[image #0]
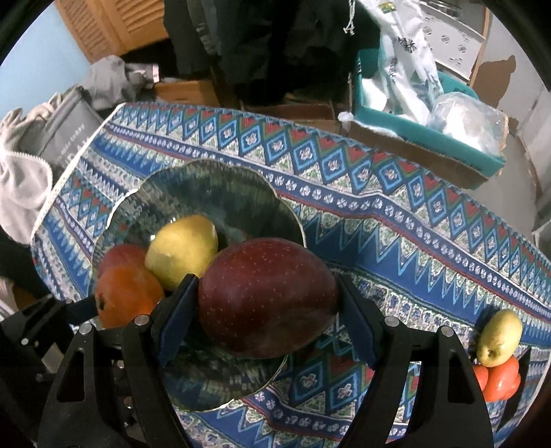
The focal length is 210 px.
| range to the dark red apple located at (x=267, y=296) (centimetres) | 9 |
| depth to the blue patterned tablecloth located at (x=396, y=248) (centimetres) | 17 |
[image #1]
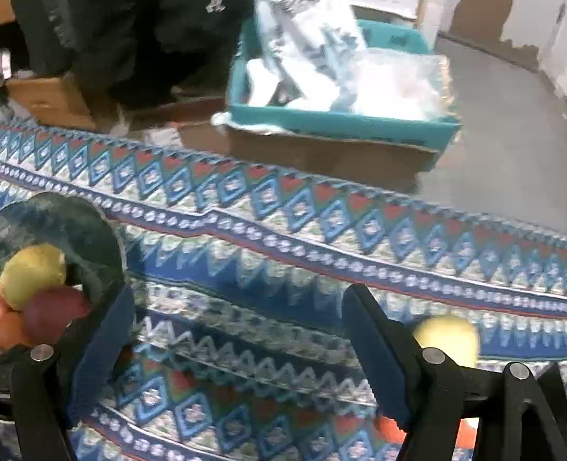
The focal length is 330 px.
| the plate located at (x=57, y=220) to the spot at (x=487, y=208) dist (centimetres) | 96 |
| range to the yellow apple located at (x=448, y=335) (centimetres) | 23 |
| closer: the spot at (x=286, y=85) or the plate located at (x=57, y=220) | plate located at (x=57, y=220) |
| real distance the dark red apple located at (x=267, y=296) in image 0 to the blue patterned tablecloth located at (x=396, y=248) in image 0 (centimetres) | 14 |
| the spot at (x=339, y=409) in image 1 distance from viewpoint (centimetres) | 25 |
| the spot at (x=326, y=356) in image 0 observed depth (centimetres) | 14 |
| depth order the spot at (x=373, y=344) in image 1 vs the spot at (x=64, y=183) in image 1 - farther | spot at (x=64, y=183) in image 1 |
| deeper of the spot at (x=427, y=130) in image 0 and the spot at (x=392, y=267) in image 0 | spot at (x=427, y=130) in image 0 |
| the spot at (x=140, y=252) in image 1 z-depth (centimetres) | 31 |
